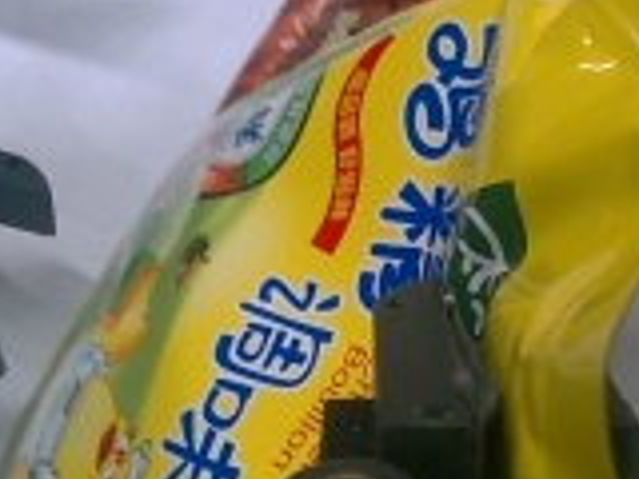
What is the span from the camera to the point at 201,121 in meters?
0.276

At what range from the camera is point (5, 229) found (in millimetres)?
290

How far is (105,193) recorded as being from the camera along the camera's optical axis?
0.911 feet

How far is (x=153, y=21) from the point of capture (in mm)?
321

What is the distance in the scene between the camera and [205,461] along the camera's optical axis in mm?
134

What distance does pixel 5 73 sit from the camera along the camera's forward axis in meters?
0.348

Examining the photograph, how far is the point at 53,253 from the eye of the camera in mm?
273

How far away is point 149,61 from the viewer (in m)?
0.309

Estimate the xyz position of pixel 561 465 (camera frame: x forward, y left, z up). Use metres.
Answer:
(0.072, -0.021, -0.019)

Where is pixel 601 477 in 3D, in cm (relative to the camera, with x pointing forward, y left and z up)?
(7.1, -2.4, -2.0)

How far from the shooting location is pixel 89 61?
1.068 ft
